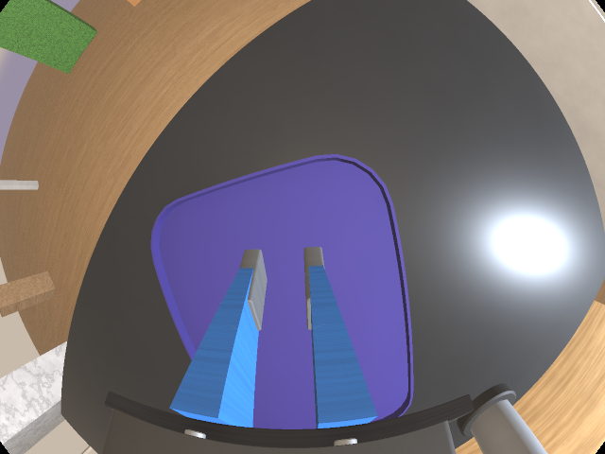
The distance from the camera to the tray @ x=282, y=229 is seventeen centimetres.
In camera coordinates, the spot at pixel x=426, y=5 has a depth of fourteen centimetres.
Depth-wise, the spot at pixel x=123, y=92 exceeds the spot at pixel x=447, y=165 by seventy-three centimetres.
